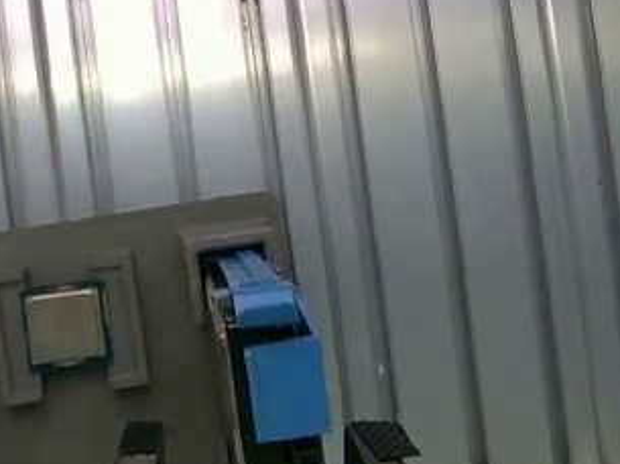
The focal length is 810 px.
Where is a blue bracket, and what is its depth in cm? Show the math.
Location: (285, 365)
Edge pixels: (245, 350), (314, 333)
Apparent size = sqrt((314 - 245)^2 + (350 - 333)^2) = 71 px
Actual size ≈ 2.0 cm
Distance = focal length * actual size / apparent size = 810 * 2.0 / 71 = 22.8 cm
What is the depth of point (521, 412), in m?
0.381
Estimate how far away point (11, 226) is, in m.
0.374
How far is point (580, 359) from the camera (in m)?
0.383
